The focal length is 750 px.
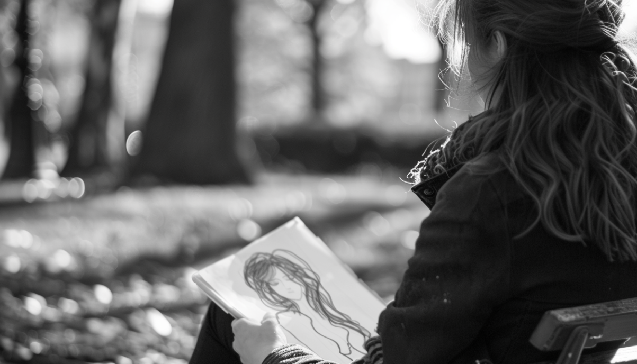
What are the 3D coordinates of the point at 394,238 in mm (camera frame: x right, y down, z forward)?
(842, 633, 8340)

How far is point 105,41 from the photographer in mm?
12899

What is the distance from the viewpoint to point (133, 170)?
10641 mm

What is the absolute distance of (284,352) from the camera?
5.68ft

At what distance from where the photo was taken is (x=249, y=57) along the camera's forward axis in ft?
119

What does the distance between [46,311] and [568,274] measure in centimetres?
375

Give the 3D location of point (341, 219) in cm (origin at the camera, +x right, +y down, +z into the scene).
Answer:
(29, 47, 946)

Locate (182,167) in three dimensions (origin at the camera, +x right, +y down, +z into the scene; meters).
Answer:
(-1.91, -0.20, 10.54)

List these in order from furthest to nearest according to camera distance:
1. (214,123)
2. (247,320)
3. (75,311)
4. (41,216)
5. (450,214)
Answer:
(214,123)
(41,216)
(75,311)
(247,320)
(450,214)

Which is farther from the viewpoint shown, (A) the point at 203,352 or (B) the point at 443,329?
(A) the point at 203,352

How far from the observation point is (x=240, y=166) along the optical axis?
36.0ft

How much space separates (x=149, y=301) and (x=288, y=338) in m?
3.36

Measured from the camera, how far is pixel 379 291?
5.94 metres

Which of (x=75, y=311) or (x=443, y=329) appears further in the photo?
(x=75, y=311)

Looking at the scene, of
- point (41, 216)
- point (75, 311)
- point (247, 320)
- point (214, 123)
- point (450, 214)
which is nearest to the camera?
point (450, 214)

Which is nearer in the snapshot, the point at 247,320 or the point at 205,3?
the point at 247,320

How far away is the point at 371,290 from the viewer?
2364 millimetres

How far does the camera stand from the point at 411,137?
61.7 feet

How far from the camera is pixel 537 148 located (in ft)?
4.81

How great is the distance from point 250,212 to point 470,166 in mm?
7288

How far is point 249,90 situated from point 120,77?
85.4 feet

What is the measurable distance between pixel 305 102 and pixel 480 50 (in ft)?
134

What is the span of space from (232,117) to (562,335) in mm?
9771
